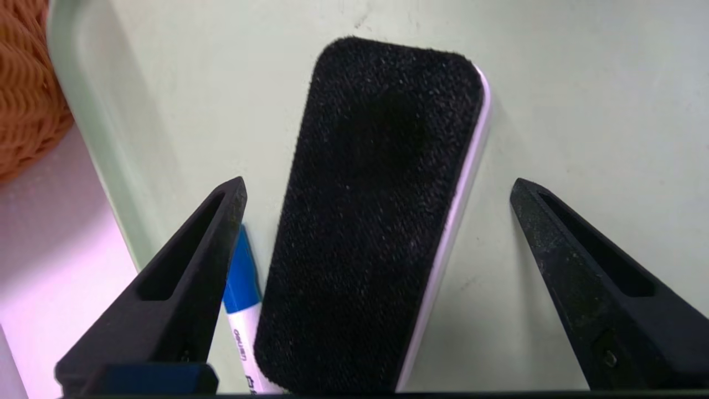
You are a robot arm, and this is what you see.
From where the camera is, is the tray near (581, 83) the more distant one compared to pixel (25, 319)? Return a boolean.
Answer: False
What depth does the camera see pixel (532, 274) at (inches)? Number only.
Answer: 4.9
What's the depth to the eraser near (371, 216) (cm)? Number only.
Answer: 10.9
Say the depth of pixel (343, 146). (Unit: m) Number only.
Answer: 0.110
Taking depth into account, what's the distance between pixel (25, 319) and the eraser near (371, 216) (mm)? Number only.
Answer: 279
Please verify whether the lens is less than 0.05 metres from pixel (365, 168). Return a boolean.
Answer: False
